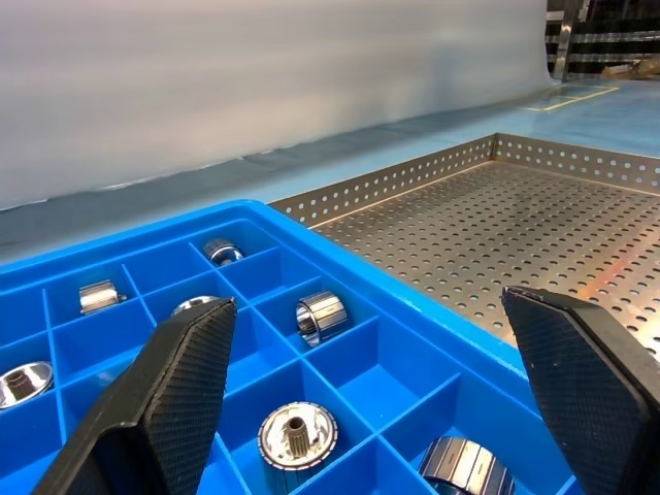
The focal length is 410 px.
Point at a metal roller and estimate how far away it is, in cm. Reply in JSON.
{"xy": [322, 317], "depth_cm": 23.7}
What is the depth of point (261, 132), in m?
0.673
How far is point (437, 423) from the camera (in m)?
0.188
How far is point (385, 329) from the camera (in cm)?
22.3
